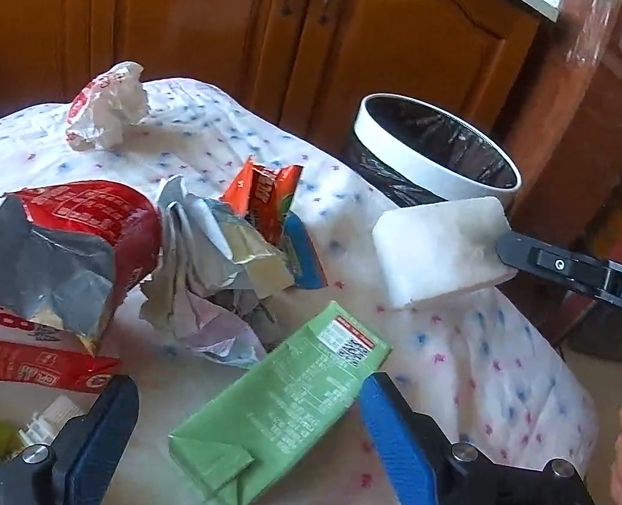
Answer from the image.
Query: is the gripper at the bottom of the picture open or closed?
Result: it's open, with its two fingers spread apart.
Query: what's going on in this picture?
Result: a robot gripper is reaching over a table littered with crumpled wrappers and other packaging, with wooden cabinets behind it.
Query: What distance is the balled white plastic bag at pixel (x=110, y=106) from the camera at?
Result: 0.229m
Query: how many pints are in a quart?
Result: two pints
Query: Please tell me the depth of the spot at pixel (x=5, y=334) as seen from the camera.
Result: 0.093m
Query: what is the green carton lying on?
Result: it's lying on the white cloth with small colored specks.
